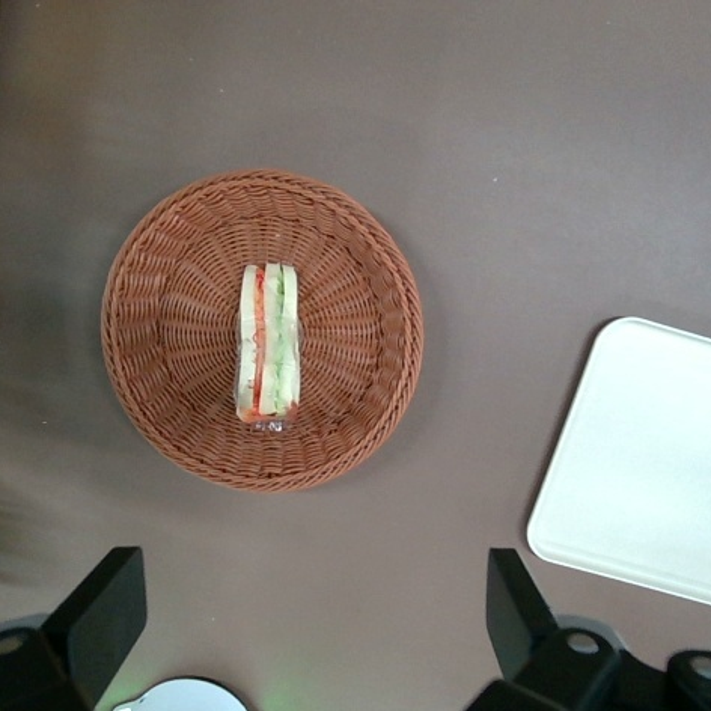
Query: How far from the camera would you say the round brown wicker basket at (151,363) is (inches)?
Result: 22.3 inches
Query: How far from the camera would you say the sandwich at (267,341) is (inches)?
Result: 19.5 inches
Query: How far from the camera would you say the cream tray at (707,469) is (inches)?
Result: 23.1 inches
Query: From this photo, how wide is the round brown wicker basket at (151,363) (inches)?
Result: 11.5 inches
